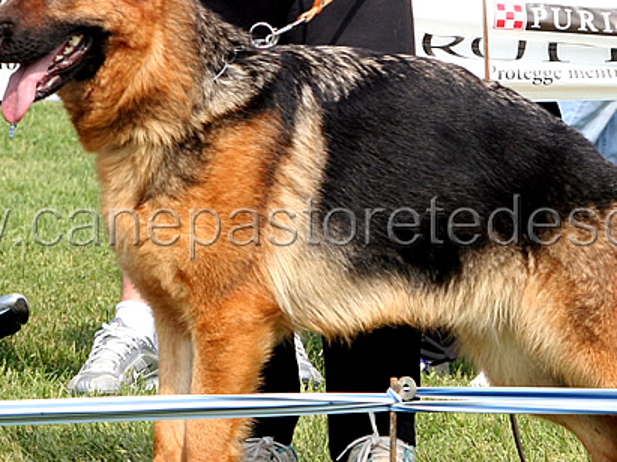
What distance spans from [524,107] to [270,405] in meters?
1.16

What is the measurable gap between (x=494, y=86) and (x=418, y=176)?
1.42ft

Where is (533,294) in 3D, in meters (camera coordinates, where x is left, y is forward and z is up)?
(-0.59, 6.31, -0.17)

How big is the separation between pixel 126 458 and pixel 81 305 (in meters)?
4.25

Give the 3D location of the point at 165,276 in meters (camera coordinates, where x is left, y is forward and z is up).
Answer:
(0.36, 6.14, -0.12)

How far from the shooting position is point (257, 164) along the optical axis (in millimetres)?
6219

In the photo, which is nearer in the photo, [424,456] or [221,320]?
[221,320]

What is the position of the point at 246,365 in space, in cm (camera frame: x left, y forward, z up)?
(16, 620, -34)

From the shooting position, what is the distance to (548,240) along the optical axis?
6.27 m

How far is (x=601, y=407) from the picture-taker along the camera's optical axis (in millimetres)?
5702

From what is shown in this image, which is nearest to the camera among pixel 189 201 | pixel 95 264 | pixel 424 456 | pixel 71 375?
pixel 189 201

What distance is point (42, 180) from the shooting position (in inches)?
673

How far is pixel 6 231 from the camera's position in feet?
48.1

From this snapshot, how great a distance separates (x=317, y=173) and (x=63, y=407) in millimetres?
1062

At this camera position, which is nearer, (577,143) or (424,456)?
(577,143)

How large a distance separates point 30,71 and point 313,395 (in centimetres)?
107

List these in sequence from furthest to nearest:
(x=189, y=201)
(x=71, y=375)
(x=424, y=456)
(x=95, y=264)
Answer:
(x=95, y=264) → (x=71, y=375) → (x=424, y=456) → (x=189, y=201)

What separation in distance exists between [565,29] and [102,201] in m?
4.76

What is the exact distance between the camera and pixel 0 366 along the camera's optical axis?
9.72 m

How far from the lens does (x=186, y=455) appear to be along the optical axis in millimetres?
6407

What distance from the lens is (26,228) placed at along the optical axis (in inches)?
586

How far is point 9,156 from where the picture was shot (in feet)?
61.9

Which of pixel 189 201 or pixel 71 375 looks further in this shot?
pixel 71 375
